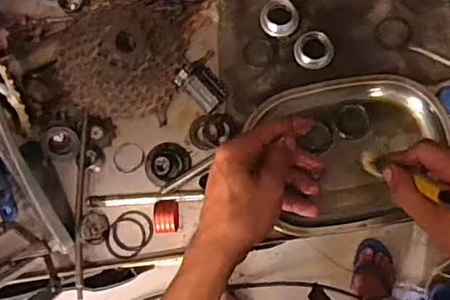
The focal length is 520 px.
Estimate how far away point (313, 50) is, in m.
0.566
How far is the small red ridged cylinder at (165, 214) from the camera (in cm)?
53.8
